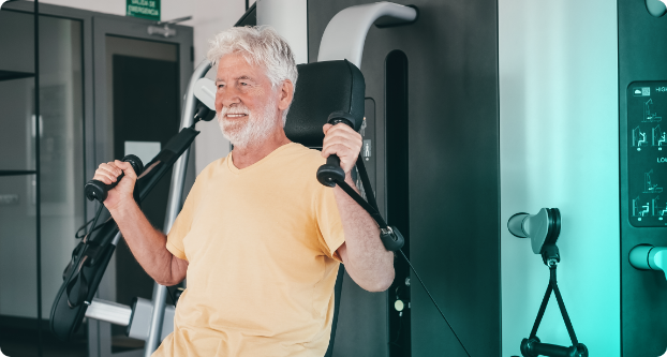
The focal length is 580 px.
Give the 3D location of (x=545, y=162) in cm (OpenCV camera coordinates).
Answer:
(50, -4, 138)

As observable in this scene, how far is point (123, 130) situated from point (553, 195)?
3020 mm

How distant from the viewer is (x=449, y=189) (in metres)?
1.52

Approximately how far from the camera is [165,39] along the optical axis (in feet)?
12.8

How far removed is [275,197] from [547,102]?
0.68 meters

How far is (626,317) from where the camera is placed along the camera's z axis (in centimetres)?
136

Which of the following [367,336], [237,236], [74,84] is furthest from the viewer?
[74,84]

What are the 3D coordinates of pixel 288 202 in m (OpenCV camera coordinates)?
(-0.10, 0.05, 1.28)

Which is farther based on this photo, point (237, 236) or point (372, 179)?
point (372, 179)

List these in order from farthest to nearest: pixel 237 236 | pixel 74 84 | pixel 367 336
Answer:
1. pixel 74 84
2. pixel 367 336
3. pixel 237 236

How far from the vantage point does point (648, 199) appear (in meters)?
1.37

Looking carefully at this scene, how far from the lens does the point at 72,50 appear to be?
3520 millimetres

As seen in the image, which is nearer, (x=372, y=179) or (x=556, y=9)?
(x=556, y=9)

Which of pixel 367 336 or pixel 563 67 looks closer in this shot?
pixel 563 67

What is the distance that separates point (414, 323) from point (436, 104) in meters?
0.60

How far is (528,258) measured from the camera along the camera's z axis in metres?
1.41

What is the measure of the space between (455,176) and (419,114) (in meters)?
0.20

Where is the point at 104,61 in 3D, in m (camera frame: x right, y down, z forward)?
(-1.41, -0.72, 3.60)

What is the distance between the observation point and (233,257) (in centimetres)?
128

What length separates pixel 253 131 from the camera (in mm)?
1362

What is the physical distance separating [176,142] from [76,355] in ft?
8.61

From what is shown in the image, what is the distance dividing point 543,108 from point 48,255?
10.3 feet

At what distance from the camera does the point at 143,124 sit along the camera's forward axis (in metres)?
3.84
